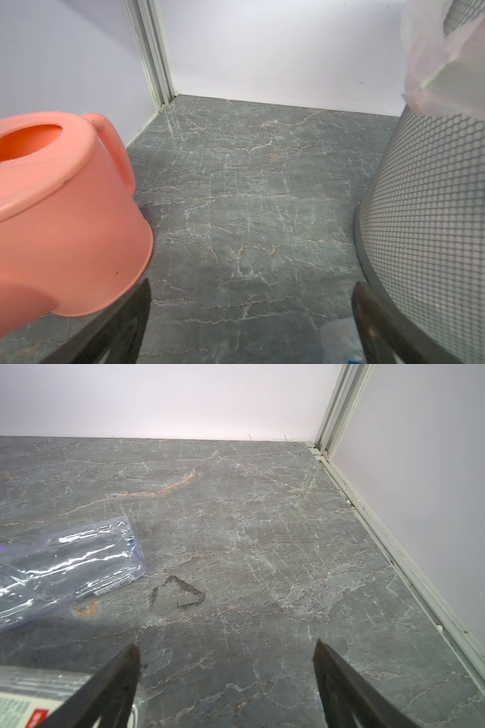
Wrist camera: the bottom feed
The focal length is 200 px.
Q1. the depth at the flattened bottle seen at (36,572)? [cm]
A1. 13.1

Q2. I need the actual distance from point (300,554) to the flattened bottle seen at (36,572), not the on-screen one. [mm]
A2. 231

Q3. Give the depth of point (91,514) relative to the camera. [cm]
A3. 23.0

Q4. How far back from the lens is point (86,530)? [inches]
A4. 6.1

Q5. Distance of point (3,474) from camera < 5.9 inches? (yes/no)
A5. no

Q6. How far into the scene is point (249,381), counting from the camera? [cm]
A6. 35.1

